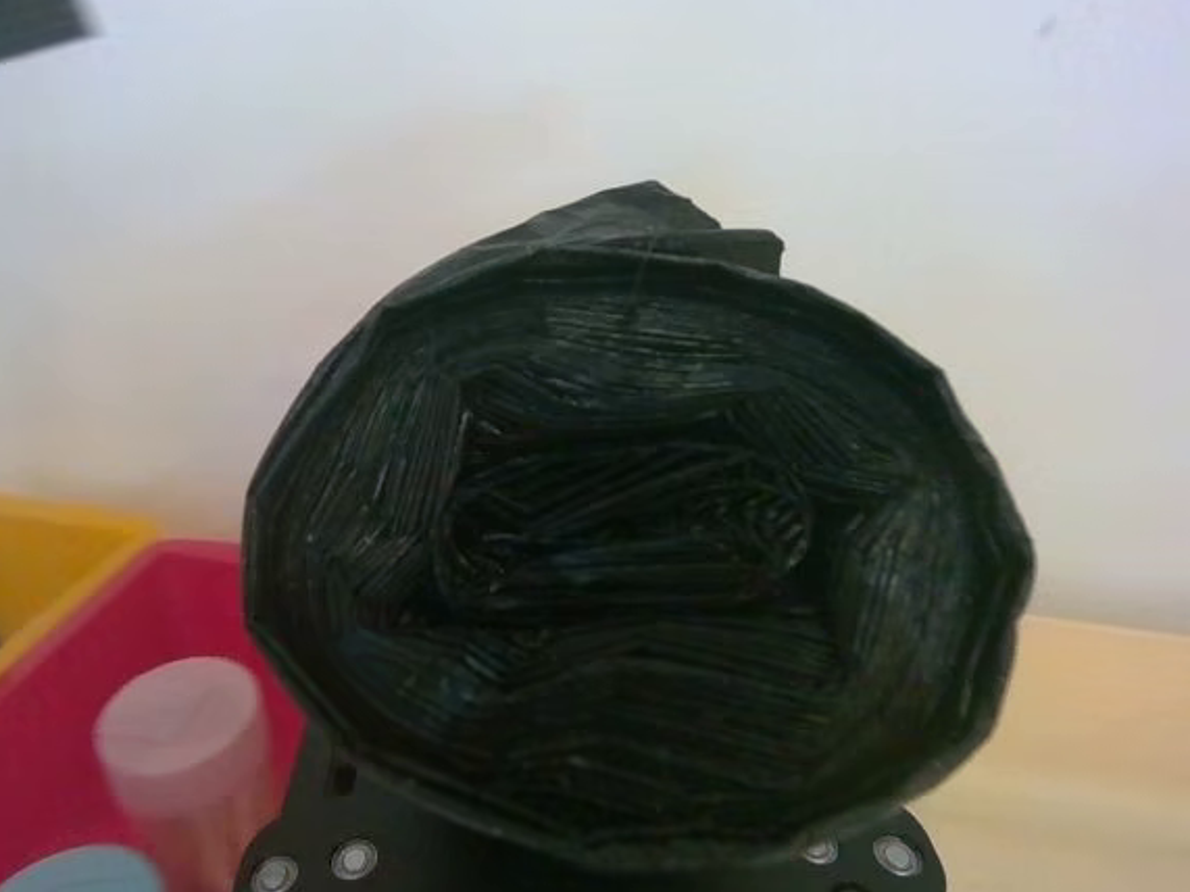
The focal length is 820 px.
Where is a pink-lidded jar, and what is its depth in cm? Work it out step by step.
Position in the image: (182, 732)
Opposite edges: (124, 808), (274, 778)
Span in the image = sqrt((274 - 124)**2 + (808 - 778)**2) = 153 px
Physical span ~ 4.6 cm
Distance from the camera = focal length * physical span / span in the image = 820 * 4.6 / 153 = 24.7 cm
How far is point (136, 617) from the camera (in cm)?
35.3
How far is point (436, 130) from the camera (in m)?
0.314
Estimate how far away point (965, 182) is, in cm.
27.0
